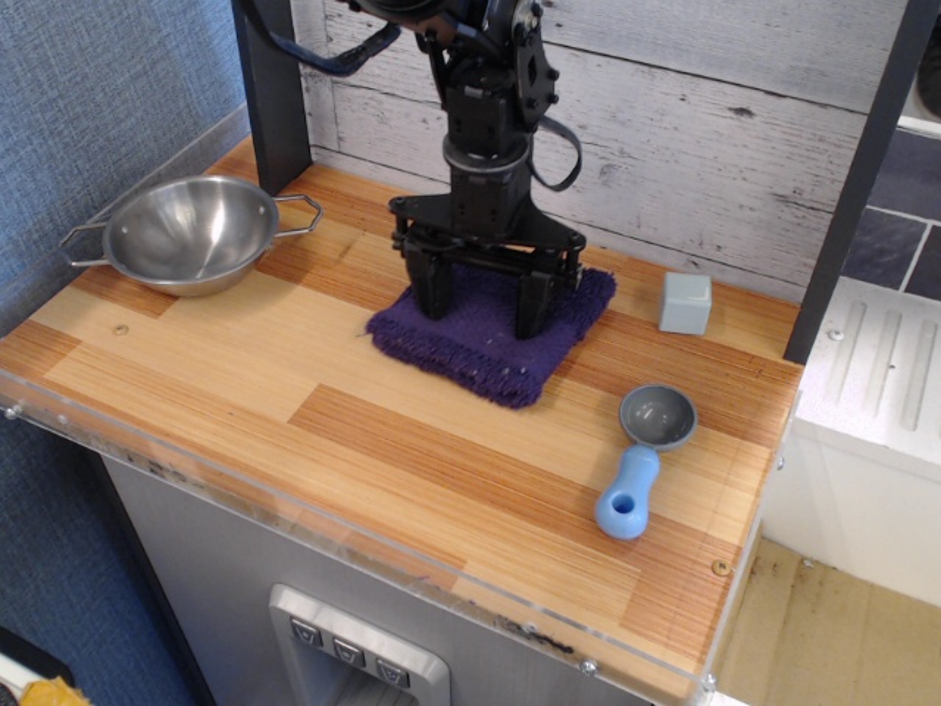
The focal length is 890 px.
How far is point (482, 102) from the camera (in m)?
0.385
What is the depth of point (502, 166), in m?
0.403
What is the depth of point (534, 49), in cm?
37.1
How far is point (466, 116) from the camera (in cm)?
39.3
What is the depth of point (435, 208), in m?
0.456
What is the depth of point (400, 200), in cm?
46.1
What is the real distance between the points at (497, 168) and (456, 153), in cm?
2.2
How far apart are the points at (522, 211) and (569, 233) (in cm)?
2.9
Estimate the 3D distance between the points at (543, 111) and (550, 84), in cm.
1.2
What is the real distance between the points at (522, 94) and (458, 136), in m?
0.039
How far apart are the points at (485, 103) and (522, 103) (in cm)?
1.6
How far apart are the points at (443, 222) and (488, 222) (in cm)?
2.7
